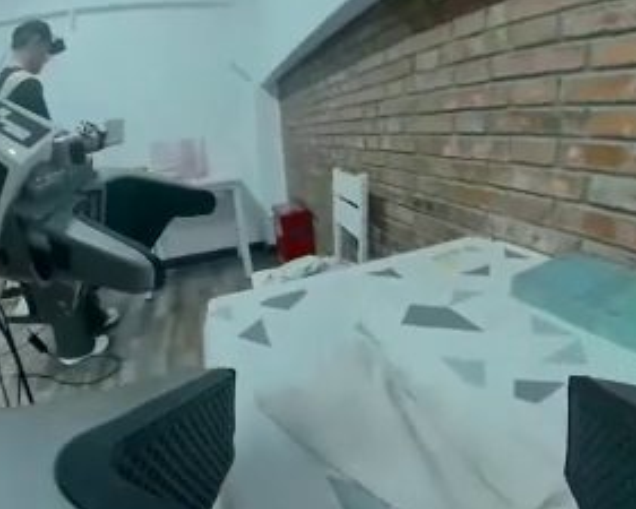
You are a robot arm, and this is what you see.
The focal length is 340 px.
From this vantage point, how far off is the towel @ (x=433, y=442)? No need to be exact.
27 cm
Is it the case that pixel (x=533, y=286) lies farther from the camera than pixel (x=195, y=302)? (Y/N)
N
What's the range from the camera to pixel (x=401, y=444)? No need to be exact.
28 cm
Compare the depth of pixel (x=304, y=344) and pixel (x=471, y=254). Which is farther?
pixel (x=471, y=254)
